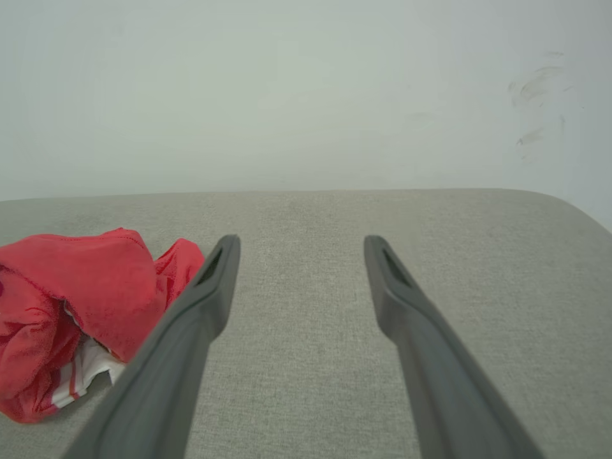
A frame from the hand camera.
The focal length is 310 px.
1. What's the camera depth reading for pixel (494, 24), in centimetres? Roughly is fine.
49 cm
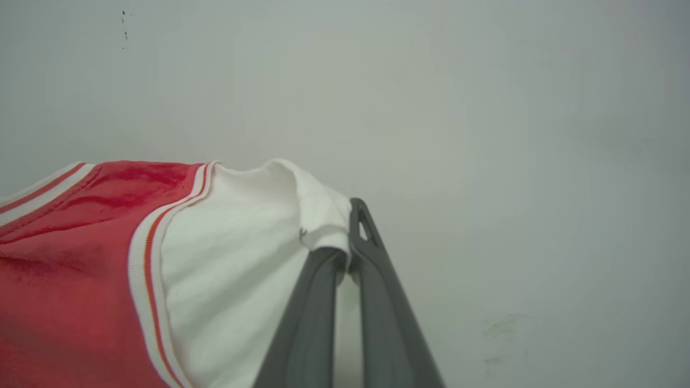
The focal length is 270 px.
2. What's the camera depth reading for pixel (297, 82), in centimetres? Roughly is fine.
36 cm
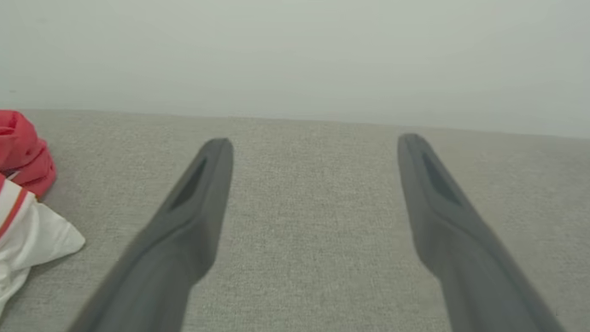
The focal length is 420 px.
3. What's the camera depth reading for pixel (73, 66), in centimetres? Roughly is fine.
62 cm
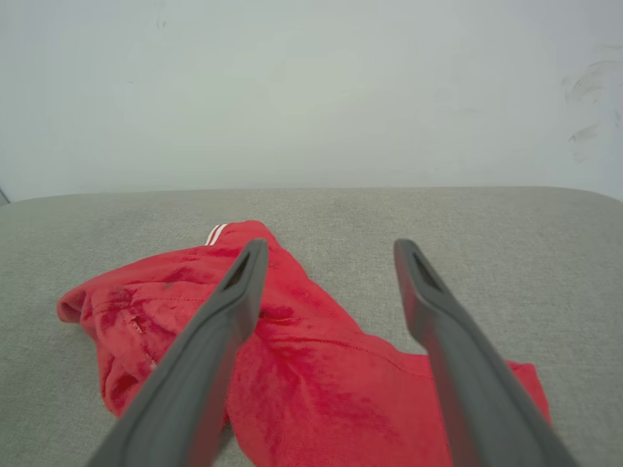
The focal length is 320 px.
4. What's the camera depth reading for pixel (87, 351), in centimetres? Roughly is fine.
28 cm
